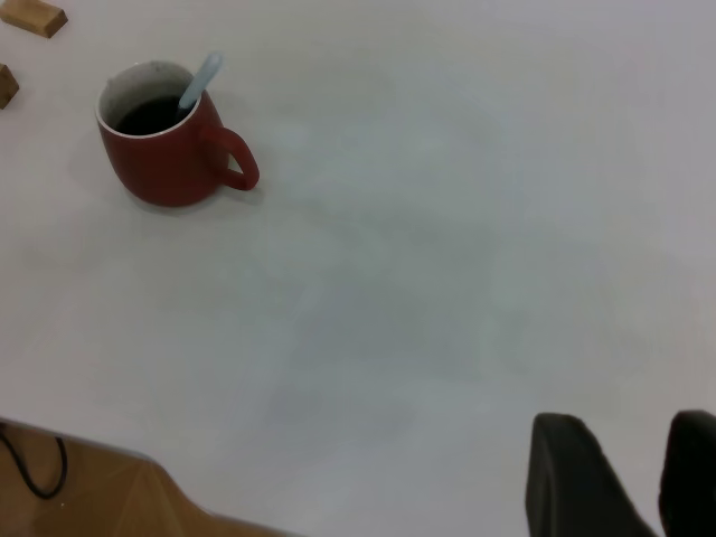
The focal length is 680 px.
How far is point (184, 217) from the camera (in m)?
0.566
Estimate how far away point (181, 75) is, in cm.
53.5
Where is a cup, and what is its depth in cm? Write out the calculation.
Position in the image: (169, 169)
Edges: (121, 180), (214, 108)
Apparent span = √((214 - 121)² + (180 - 108)²) = 118 px
True span ≈ 9.6 cm
Depth = focal length × true span / apparent span = 680 × 9.6 / 118 = 55.3 cm
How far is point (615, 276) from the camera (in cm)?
53.5
